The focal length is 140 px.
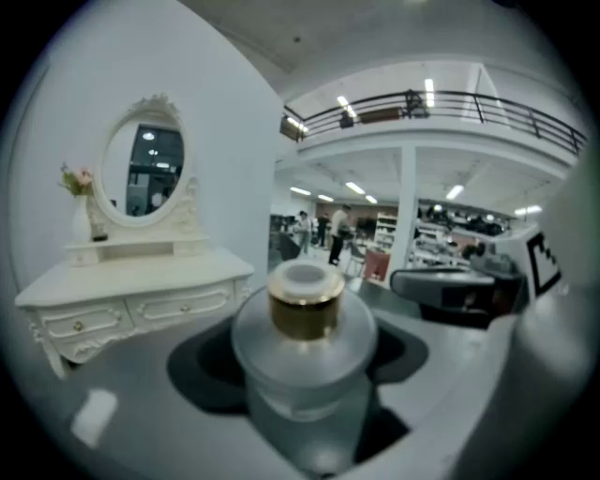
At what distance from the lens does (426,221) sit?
1897 mm

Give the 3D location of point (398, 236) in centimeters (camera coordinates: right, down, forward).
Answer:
(150.4, -4.8, 191.9)

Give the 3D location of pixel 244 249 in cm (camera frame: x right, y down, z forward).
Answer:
(-42.3, 7.5, 101.2)

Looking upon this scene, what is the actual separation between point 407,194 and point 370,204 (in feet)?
13.97

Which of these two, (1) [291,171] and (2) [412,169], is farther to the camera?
(1) [291,171]

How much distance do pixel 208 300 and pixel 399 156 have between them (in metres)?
3.62

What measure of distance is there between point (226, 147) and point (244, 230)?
579mm

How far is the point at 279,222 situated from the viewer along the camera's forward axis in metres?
4.42

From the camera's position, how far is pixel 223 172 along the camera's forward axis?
0.79 m

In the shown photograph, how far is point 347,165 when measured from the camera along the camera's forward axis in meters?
3.33

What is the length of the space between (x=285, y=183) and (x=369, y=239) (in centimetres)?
418.2

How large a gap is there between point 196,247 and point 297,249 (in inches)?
38.07

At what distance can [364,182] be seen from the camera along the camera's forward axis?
418.6 cm

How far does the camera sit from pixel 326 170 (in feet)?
12.72

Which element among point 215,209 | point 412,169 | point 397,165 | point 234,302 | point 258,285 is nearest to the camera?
point 234,302

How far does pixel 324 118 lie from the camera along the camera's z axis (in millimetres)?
2777

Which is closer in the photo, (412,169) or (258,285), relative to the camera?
(258,285)

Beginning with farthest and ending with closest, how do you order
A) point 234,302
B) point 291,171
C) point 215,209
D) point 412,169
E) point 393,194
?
point 393,194 > point 291,171 > point 412,169 > point 215,209 > point 234,302

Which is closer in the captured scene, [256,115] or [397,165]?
[256,115]

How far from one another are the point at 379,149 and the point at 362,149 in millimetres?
305

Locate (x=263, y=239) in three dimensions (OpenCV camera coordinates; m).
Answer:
(-0.303, -0.002, 1.136)

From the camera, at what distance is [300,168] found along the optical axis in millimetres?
3814

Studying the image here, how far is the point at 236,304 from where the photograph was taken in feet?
1.78
